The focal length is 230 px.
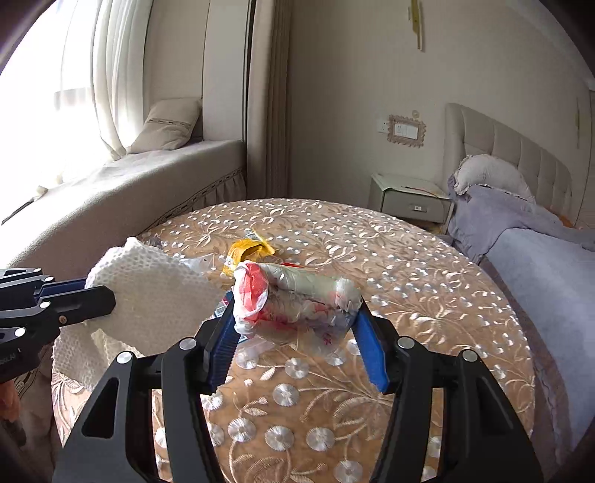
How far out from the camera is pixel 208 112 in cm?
102.0

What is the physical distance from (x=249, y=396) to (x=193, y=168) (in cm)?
70.2

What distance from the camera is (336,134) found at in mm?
1375

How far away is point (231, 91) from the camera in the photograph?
94.7 centimetres

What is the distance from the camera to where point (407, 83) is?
3.647ft

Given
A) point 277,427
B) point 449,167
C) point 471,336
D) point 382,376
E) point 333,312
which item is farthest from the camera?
point 449,167

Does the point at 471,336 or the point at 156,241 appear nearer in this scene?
the point at 471,336

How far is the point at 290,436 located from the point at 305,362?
85 mm

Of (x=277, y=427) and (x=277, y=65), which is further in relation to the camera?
(x=277, y=65)

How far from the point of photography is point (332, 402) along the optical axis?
179mm

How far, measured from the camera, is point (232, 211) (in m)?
0.545

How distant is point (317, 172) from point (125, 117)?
4.390 feet

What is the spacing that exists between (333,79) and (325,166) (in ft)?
2.013

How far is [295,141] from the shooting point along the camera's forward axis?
4.663 ft

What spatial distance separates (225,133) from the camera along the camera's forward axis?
1.069 m

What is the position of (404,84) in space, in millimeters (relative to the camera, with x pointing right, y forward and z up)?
(712, 1121, 1061)

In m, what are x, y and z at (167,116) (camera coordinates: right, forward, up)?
(-0.706, 0.954, 0.694)

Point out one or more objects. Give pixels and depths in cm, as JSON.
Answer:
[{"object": "crumpled plastic wrapper", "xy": [298, 300], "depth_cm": 9.1}]
